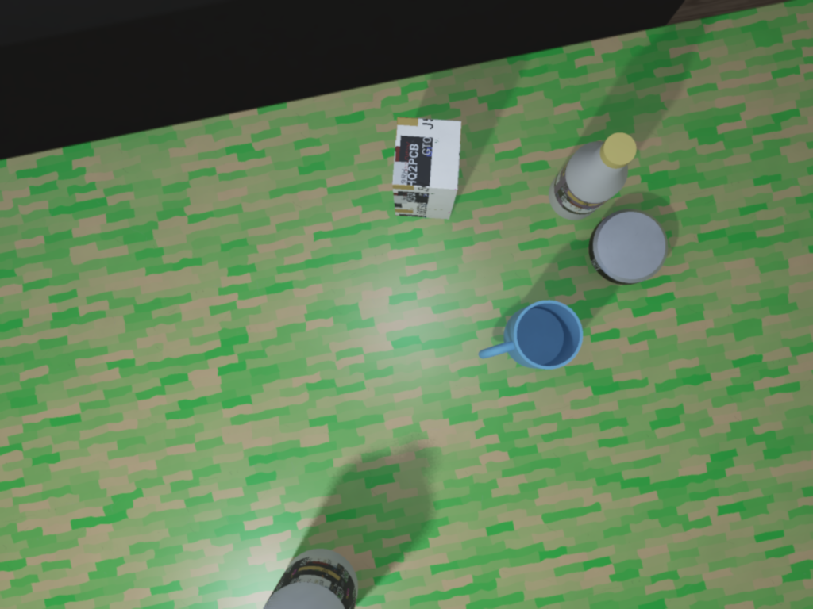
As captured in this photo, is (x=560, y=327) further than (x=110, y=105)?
No

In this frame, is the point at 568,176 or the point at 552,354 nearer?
the point at 568,176

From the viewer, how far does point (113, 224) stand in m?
1.054

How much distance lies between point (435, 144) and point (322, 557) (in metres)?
0.464

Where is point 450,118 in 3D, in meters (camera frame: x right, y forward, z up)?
(0.052, 1.061, 0.220)

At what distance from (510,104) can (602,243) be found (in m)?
0.201

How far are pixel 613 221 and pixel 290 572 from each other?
0.522 meters

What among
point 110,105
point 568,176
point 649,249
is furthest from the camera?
point 110,105

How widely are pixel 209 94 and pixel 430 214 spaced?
2.981ft

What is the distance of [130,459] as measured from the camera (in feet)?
3.403

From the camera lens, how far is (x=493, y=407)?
1.039 meters

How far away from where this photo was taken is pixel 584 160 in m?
0.889

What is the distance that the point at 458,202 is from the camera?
3.459 ft

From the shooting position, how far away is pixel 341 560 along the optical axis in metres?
1.011

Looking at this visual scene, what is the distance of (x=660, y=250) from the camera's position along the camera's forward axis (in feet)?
3.329

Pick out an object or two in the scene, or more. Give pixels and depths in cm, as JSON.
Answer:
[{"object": "bottle", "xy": [591, 176], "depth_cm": 88.5}, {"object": "mug", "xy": [541, 336], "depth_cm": 104.0}]

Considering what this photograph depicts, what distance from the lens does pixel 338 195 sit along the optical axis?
1.055 metres

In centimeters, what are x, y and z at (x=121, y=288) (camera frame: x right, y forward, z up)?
(-33.4, 104.9, 1.9)
